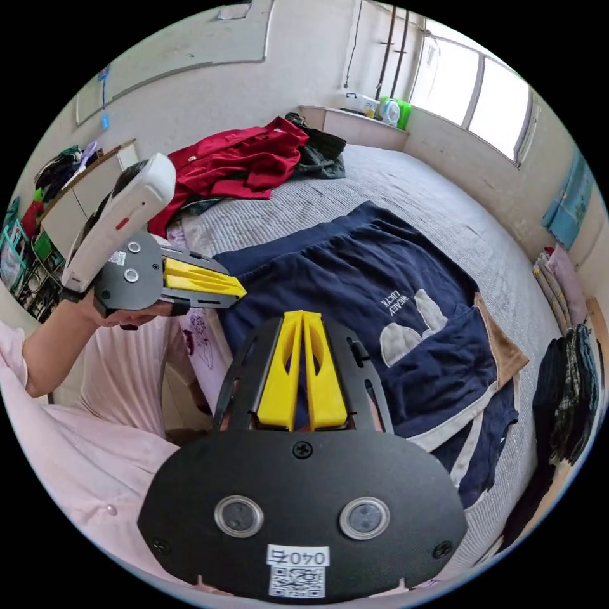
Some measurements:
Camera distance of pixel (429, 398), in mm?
The depth is 161 millimeters.
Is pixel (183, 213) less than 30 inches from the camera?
yep
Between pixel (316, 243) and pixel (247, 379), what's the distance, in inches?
Straight line: 10.1 inches.
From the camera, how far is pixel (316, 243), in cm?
Roughly 28.1 centimeters.
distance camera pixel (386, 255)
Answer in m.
Depth: 0.302 meters.
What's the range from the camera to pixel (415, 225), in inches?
Depth: 16.0 inches.
